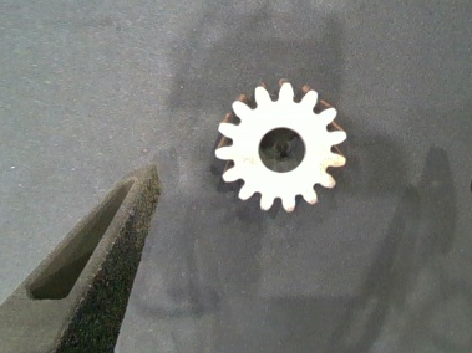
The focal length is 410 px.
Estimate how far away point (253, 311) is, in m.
0.179
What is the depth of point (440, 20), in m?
0.144
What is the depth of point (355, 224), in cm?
16.8
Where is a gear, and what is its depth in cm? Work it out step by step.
Pixel: (282, 113)
Edge pixels: (259, 192), (308, 89)
Size in the image = √((308 - 259)² + (192 - 89)²) = 114 px
True size ≈ 3.7 cm
Depth = focal length · true size / size in the image = 410 · 3.7 / 114 = 13.3 cm
